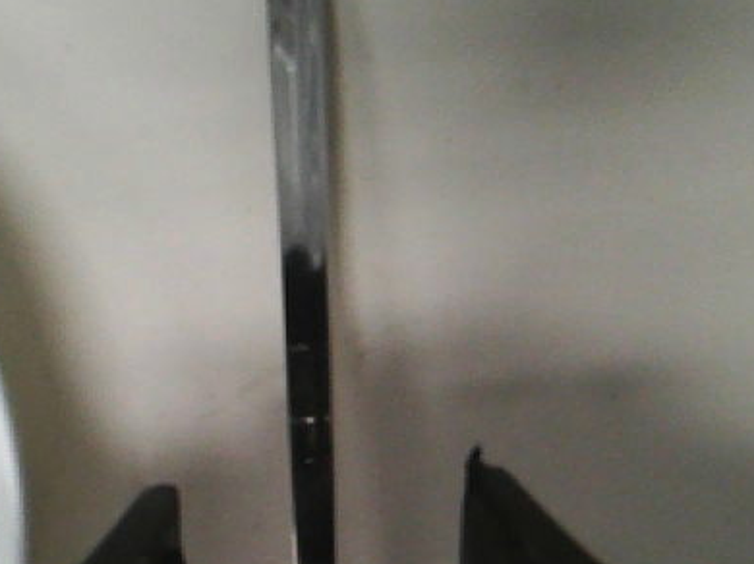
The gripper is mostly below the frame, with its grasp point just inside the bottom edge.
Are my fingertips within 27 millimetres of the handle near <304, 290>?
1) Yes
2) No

2

